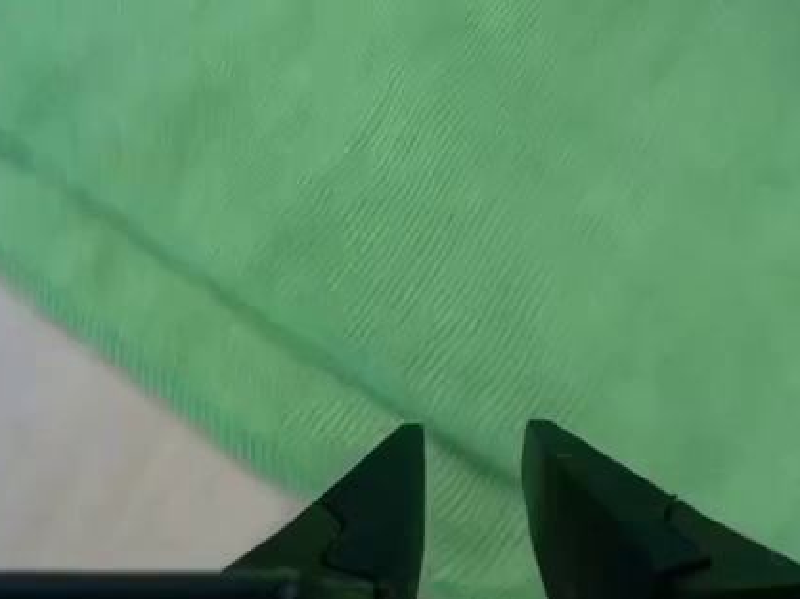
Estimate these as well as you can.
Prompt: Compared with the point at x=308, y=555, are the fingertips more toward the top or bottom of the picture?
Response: top

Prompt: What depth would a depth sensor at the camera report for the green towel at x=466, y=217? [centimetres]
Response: about 15.4 cm

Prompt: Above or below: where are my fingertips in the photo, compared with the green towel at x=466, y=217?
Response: below

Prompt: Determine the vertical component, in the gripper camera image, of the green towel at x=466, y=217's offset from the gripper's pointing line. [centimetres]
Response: 3.4 cm up

